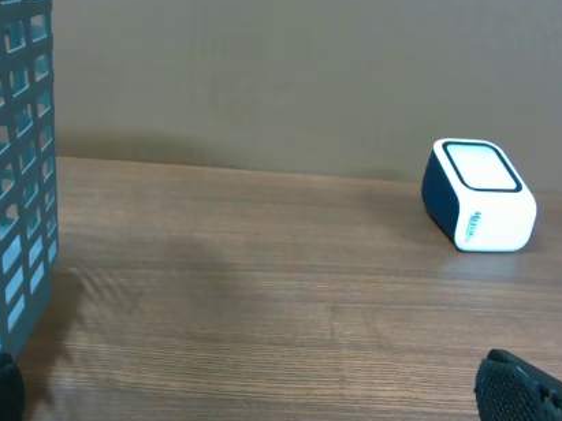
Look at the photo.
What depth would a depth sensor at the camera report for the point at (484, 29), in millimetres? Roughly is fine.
549mm
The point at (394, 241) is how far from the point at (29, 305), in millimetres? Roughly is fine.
361mm
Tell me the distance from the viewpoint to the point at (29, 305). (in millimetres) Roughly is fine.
288mm
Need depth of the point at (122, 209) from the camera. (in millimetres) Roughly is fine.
494mm
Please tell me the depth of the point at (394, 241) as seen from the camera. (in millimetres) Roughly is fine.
495mm
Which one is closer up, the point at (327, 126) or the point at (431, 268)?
the point at (431, 268)
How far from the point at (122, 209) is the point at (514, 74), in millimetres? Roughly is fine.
510mm
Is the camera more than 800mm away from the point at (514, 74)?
no
